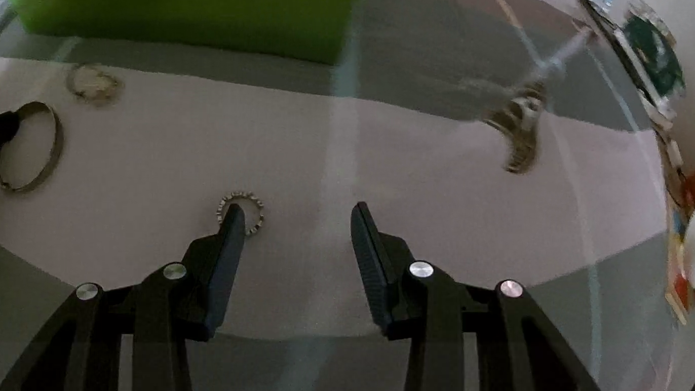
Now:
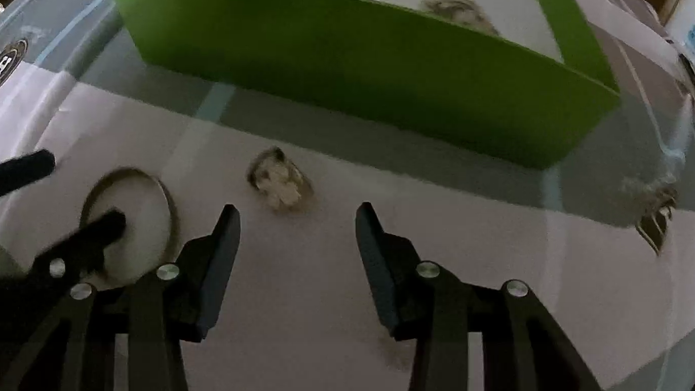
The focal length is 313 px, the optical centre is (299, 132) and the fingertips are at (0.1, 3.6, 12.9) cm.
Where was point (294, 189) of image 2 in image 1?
[96, 86]
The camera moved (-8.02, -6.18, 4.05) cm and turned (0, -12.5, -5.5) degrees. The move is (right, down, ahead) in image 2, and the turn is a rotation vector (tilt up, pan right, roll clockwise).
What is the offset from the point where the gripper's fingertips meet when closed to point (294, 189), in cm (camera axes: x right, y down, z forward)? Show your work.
In image 1: (96, 86)
Lens distortion: too large to triangulate
Depth: about 13.7 cm
Right of the camera = (x - centre x) * depth / focal length = (294 - 299) * 13.7 / 313 = -0.2 cm
Down from the camera = (y - centre y) * depth / focal length = (189 - 132) * 13.7 / 313 = 2.5 cm
From the fingertips = (right, down, depth) - fingertips = (-0.2, 2.5, 13.7) - (0.1, 3.6, 12.9) = (-0.3, -1.1, 0.8) cm
If I closed now, would that point be between the fingertips? maybe
